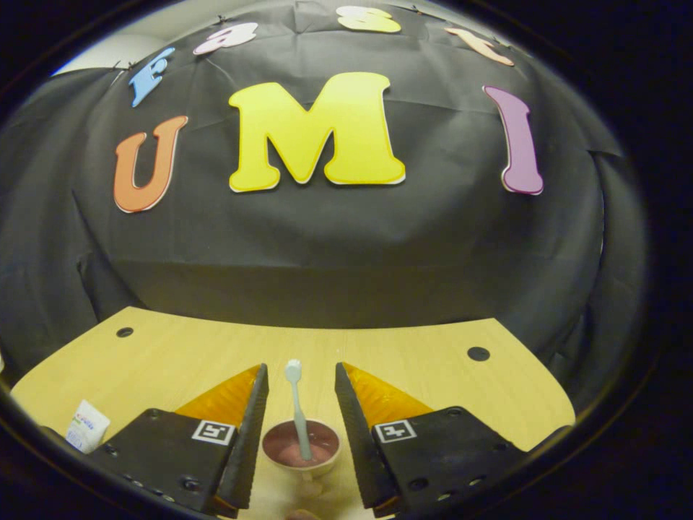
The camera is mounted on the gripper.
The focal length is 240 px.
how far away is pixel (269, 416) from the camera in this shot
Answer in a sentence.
The range from the camera to pixel (269, 416) is 22.7 centimeters.
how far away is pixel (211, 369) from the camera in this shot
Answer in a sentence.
The range from the camera to pixel (211, 369) is 30.4 centimeters.
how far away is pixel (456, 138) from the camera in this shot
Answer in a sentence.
The range from the camera to pixel (456, 138) is 37.6 centimeters.
